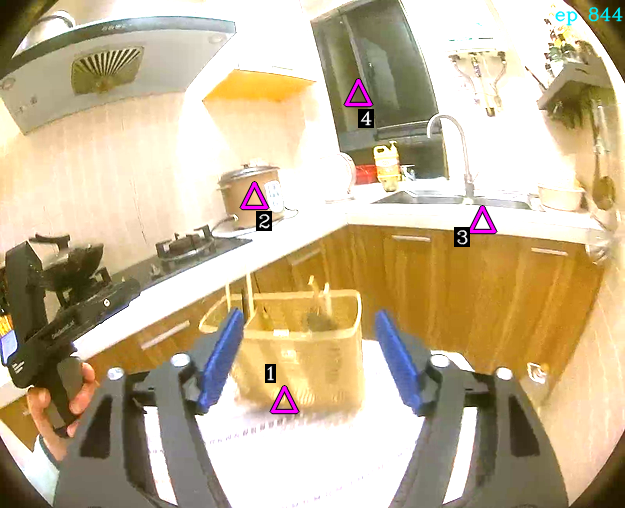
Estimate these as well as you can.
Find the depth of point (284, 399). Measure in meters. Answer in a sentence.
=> Point (284, 399) sits 0.279 m from the camera.
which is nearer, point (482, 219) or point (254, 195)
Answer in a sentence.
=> From the camera's viewpoint, the closer of point (482, 219) and point (254, 195) is point (482, 219).
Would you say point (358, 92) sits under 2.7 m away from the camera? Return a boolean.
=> true
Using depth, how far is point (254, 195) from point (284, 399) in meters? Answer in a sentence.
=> The direct distance between point (254, 195) and point (284, 399) works out to 0.772 m.
